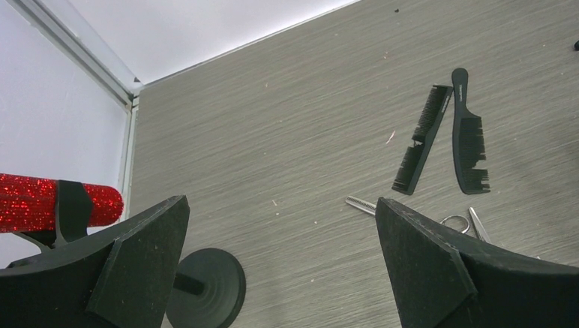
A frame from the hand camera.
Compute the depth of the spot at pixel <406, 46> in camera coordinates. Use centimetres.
Roughly 53.4 centimetres.
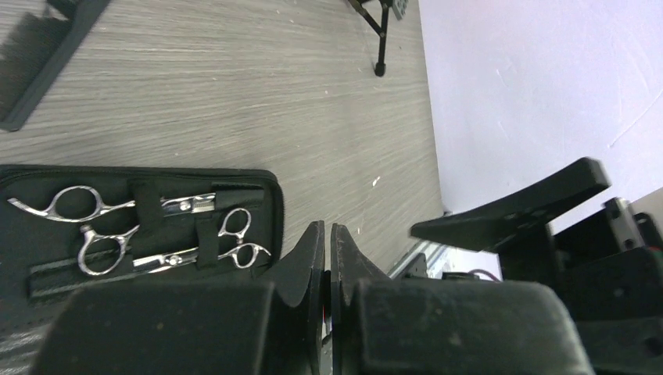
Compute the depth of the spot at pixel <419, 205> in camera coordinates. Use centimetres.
Roughly 66.4 centimetres.
